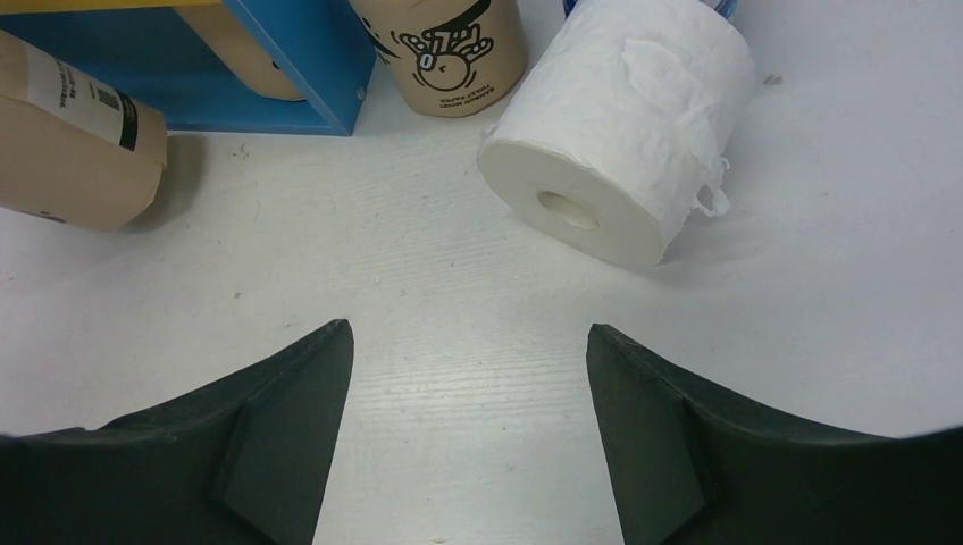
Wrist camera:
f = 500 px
To grab the printed tan roll near [450, 42] from the side while staying clear of the white roll near [600, 153], approach from its left or right side, camera's view?
Answer:
Left.
If the white roll near [600, 153] and the printed tan roll near [450, 42] exchange spots in this image, where does the printed tan roll near [450, 42] sit relative to the white roll near [600, 153], right or left?
Answer:
Right.
